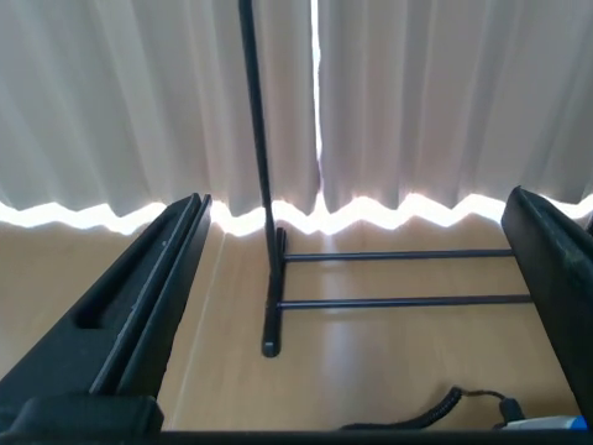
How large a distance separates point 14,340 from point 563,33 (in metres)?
1.408

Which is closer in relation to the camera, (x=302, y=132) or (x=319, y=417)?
(x=319, y=417)

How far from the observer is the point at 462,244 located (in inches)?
42.23

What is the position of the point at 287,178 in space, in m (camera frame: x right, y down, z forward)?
(-0.027, -0.128, 1.161)

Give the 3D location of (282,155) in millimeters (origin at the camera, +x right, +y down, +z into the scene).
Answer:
(-39, -189, 1122)

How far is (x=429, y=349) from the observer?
84.0cm

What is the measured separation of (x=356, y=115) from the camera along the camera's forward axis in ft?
3.387

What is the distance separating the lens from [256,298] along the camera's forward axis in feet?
3.185

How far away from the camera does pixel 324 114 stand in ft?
3.346

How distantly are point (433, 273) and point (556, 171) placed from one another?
47.7 centimetres

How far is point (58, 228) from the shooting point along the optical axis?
1213mm

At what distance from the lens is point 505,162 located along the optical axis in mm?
1062

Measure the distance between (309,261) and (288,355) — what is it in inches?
10.93

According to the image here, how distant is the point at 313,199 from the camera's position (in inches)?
46.27

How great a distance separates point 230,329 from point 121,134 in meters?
0.614

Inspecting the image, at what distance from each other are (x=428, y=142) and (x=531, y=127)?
0.871 ft

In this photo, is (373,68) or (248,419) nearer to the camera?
(248,419)

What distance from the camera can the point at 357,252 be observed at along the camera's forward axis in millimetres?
1079

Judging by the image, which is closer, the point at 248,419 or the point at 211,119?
the point at 248,419

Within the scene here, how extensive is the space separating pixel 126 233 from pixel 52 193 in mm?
267

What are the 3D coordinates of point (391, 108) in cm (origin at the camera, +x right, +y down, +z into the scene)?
(23.9, -29.1, 100.0)
